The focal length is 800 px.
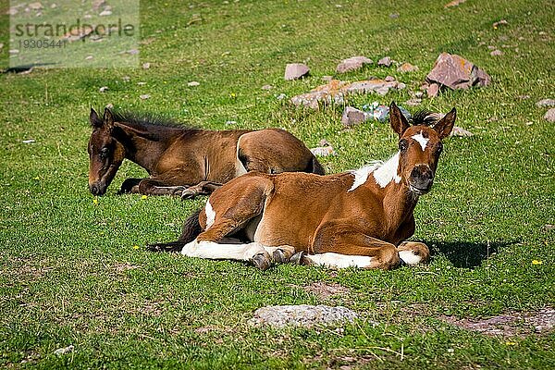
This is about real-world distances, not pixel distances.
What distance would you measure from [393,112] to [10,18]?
2610 centimetres

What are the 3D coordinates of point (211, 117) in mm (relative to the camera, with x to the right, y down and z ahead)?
(-1554, -1576, 18766)

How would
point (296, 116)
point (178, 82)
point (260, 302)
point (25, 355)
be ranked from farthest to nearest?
point (178, 82) → point (296, 116) → point (260, 302) → point (25, 355)

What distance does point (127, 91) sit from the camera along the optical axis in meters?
21.8

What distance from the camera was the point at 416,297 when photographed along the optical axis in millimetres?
7379

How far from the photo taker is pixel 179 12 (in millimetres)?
29172

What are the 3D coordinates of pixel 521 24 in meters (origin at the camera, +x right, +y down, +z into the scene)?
(6.60, -4.35, 21.64)

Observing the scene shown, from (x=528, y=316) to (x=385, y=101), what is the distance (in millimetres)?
10867

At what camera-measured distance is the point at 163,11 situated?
2950cm

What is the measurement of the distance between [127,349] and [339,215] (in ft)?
10.7

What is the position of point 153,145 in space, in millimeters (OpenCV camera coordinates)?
(-2195, -694, 14094)

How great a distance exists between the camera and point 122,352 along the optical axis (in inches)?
237

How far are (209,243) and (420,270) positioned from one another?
2306 mm

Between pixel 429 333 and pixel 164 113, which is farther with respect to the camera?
pixel 164 113

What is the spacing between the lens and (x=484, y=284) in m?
7.84

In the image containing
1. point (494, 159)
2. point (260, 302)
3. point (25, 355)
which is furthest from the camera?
point (494, 159)

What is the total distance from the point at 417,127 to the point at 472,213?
11.4ft

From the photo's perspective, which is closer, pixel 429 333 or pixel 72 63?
pixel 429 333

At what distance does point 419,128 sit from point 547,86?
34.4ft

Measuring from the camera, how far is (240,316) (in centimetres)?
679

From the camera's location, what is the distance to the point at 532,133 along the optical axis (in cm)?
1542

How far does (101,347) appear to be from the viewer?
6.14 meters

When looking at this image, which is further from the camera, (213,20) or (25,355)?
(213,20)
